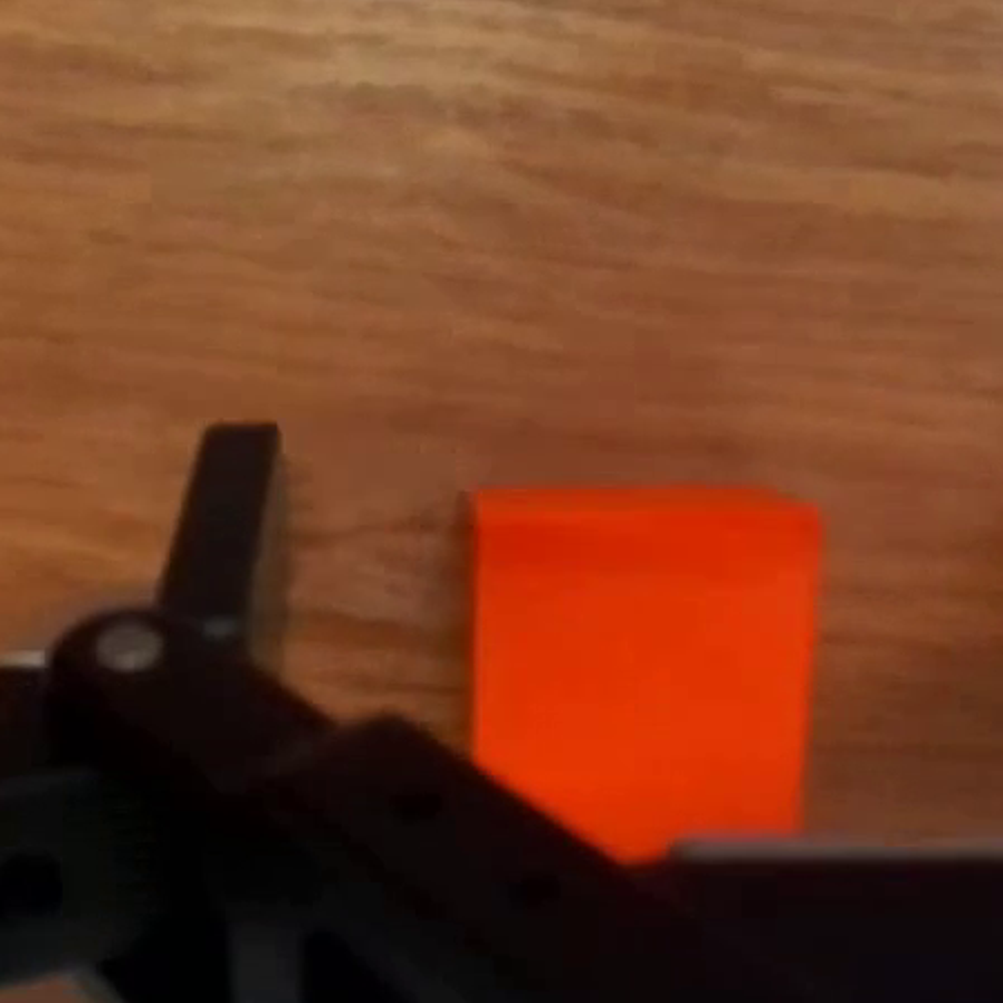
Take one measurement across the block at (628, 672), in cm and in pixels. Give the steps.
True span ≈ 3.3 cm
Edge pixels: (467, 672), (814, 672)
Span in pixels = 814 - 467 = 347 px
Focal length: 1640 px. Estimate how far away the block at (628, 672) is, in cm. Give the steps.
Distance = focal length * true span / span in pixels = 1640 * 3.3 / 347 = 15.6 cm
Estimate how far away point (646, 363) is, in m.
0.176
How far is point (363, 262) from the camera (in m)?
0.175
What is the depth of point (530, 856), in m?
0.087
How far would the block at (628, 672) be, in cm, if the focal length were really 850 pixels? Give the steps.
Distance = focal length * true span / span in pixels = 850 * 3.3 / 347 = 8.1 cm
